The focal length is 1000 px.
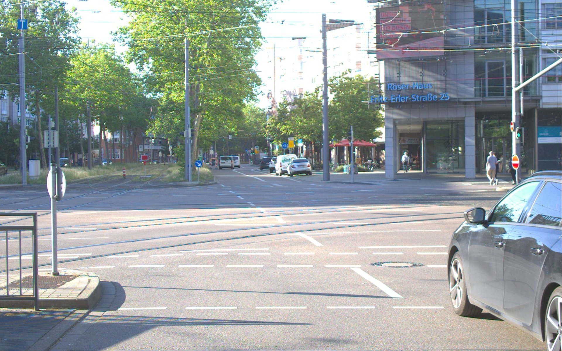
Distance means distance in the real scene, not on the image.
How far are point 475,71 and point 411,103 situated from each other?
14.7ft

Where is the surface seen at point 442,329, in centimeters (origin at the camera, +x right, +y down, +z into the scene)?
(147, 142, 905)

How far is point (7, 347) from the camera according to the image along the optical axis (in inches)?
320

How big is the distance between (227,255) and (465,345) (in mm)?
7979

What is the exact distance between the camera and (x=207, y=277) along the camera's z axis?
13.1 m

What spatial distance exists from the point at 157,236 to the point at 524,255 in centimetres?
1300

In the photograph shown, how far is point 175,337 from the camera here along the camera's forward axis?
8702 mm

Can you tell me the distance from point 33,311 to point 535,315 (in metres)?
5.12

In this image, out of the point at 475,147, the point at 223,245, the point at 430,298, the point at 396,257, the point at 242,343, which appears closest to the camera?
the point at 242,343

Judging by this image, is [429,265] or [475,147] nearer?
[429,265]

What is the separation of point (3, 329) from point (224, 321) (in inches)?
80.2

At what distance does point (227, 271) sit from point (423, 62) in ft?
170

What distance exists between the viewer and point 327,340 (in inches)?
337

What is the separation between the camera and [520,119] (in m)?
67.2

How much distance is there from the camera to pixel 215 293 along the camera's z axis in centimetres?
1150

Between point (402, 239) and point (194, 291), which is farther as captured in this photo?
point (402, 239)

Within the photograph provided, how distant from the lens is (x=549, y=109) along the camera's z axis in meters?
62.4

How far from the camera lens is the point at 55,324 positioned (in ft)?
30.4

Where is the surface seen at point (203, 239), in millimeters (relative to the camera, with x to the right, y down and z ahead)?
(-1461, 1289, 19371)

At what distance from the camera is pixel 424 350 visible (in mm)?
8062

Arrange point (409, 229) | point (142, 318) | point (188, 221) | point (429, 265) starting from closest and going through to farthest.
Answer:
point (142, 318), point (429, 265), point (409, 229), point (188, 221)

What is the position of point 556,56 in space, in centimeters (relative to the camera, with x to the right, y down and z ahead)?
(1663, -685, 6008)

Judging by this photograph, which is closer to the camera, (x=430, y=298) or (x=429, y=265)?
(x=430, y=298)
